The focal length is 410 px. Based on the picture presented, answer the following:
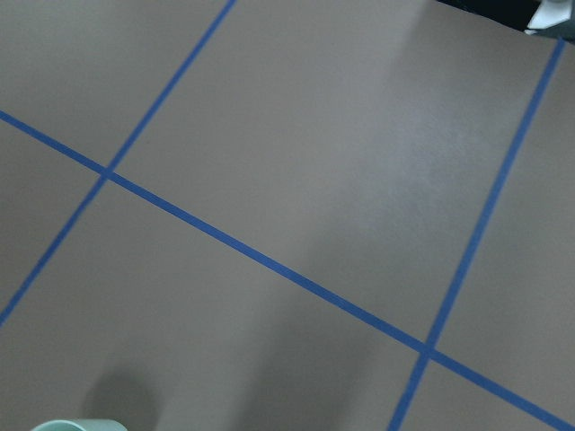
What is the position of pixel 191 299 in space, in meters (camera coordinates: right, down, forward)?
(-0.102, 0.091, 0.440)

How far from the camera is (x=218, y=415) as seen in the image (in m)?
0.401

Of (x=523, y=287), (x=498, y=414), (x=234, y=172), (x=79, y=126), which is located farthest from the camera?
(x=79, y=126)

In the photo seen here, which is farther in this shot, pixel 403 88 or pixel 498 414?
pixel 403 88

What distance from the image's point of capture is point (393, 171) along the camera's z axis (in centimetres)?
47.1

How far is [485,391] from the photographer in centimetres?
39.2

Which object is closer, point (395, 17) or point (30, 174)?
point (30, 174)

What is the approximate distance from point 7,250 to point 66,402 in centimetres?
18.8

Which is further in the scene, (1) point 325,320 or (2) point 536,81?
(2) point 536,81

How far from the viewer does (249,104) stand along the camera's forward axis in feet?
1.688

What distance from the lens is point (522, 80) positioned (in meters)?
0.498

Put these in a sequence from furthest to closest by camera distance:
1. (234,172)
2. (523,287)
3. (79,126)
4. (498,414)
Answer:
(79,126) → (234,172) → (523,287) → (498,414)

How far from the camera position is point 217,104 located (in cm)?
51.8

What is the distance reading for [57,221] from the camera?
1.577ft

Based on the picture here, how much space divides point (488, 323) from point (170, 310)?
32.5 cm

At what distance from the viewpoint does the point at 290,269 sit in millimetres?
443

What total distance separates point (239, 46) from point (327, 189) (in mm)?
234

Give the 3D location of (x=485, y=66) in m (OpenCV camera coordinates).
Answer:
(0.243, -0.181, 0.508)

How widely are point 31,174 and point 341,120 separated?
1.252ft

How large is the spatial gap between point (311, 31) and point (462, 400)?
0.464 metres

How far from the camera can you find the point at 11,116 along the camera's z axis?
21.02 inches

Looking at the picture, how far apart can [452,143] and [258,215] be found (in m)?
0.238

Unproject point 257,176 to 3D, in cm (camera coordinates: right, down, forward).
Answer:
(-3.5, -4.4, 48.2)
